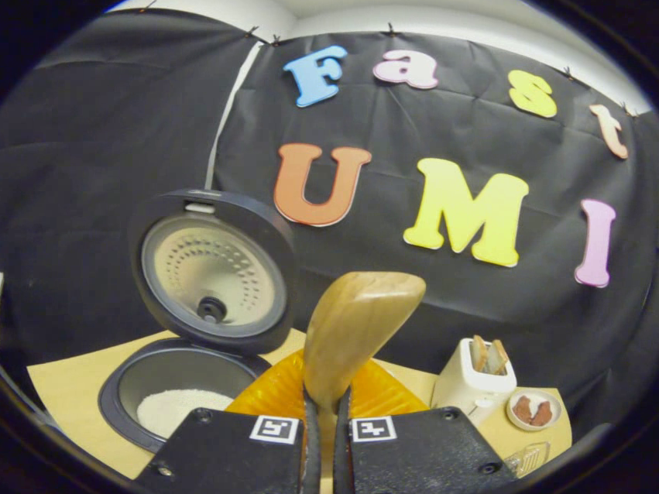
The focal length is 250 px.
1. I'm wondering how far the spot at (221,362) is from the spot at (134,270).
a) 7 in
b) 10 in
a
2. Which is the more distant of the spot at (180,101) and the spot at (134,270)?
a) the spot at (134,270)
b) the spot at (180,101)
b
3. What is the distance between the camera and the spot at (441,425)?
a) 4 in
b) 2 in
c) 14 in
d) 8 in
b
